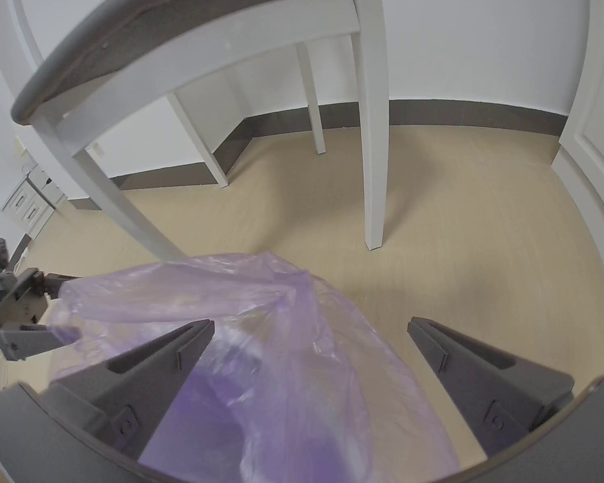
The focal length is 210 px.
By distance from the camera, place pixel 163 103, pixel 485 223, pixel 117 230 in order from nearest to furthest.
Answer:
1. pixel 485 223
2. pixel 163 103
3. pixel 117 230

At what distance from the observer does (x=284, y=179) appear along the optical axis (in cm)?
58.9

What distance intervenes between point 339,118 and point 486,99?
51.4 cm

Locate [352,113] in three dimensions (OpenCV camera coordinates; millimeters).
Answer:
(172, -429, 627)

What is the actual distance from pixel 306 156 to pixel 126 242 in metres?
0.697

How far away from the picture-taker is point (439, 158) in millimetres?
486

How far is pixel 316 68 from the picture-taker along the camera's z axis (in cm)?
52.7

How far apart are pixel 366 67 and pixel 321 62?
52.3 centimetres

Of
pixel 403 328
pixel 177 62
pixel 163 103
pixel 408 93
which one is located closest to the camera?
pixel 177 62

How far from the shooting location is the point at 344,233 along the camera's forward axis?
436 millimetres

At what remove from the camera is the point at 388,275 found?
36.3 cm

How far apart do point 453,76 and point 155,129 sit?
938 millimetres

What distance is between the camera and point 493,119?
478 mm

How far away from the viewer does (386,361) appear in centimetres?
28.3

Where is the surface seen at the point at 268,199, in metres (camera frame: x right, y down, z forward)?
(-0.090, -0.110, 0.555)

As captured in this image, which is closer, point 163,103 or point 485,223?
point 485,223

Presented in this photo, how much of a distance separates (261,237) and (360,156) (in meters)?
0.360

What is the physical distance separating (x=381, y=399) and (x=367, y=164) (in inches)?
12.61

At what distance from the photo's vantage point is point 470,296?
0.298 metres

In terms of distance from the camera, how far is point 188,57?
11.7 cm

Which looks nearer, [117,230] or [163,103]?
[163,103]

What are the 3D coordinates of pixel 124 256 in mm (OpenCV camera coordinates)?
(-591, 63, 586)

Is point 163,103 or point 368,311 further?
point 163,103
